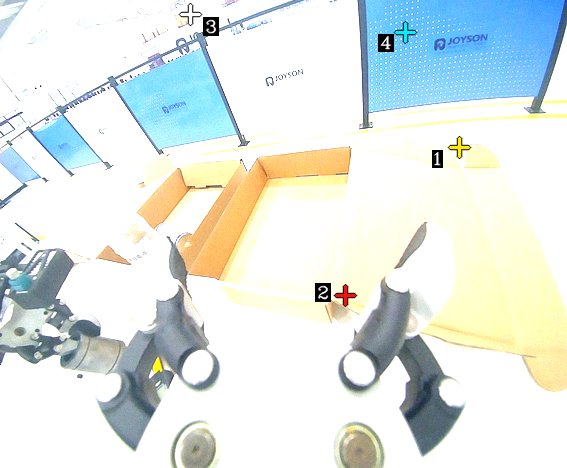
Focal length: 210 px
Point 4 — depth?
1.55 m
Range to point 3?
2.65 m
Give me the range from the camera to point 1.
0.42 m
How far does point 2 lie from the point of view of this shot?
0.23 m
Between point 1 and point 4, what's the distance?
1.86 m
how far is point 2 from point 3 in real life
4.01 m
